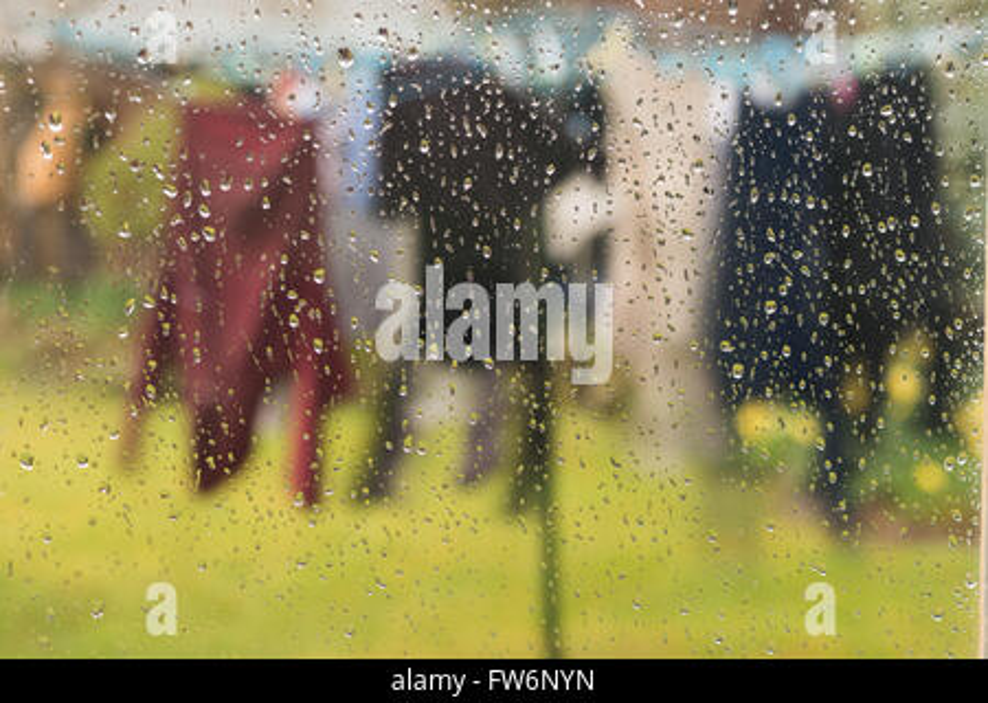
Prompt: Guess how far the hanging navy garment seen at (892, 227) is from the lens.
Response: Around 10.0ft.

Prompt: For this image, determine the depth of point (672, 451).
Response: It's roughly 10.1ft from the lens.

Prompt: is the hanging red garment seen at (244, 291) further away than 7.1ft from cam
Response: yes

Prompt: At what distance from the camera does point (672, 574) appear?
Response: 10.2ft or so.

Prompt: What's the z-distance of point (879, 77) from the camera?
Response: 9.9ft, roughly.

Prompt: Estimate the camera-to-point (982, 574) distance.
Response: It's about 10.2ft away.

